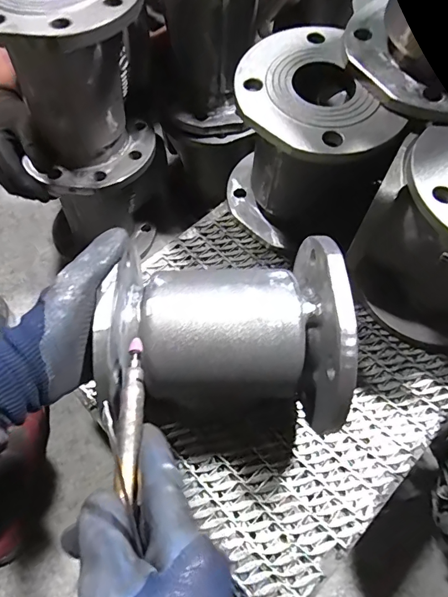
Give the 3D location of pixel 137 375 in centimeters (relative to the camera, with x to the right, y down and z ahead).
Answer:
(-6.3, 5.6, 30.0)

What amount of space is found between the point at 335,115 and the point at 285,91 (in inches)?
2.23

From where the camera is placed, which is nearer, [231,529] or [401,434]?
[231,529]

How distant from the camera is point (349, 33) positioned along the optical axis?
42.6 centimetres

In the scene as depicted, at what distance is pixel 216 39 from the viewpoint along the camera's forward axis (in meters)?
0.52

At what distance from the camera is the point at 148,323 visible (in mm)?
339

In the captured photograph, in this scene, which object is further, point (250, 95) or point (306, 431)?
point (306, 431)

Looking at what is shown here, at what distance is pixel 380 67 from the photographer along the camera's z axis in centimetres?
40.8

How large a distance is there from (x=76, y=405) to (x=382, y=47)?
2.081 ft

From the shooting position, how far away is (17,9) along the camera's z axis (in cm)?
38.2

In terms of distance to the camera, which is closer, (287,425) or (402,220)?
(402,220)

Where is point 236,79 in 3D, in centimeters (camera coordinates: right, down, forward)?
(1.3, -22.6, 42.2)

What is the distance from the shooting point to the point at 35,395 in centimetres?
28.6

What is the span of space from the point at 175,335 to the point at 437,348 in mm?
339

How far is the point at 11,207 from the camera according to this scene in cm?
84.6

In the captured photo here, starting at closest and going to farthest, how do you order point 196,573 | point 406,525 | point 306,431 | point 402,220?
1. point 196,573
2. point 402,220
3. point 306,431
4. point 406,525

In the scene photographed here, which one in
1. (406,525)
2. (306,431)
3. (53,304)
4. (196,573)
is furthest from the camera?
(406,525)

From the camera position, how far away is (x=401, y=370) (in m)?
0.50

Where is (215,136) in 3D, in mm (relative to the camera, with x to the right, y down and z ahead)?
(-14, -247, 624)

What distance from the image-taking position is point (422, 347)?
51.1cm

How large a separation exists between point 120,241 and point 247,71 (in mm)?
235

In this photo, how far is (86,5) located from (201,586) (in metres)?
0.48

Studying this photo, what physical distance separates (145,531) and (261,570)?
242 mm
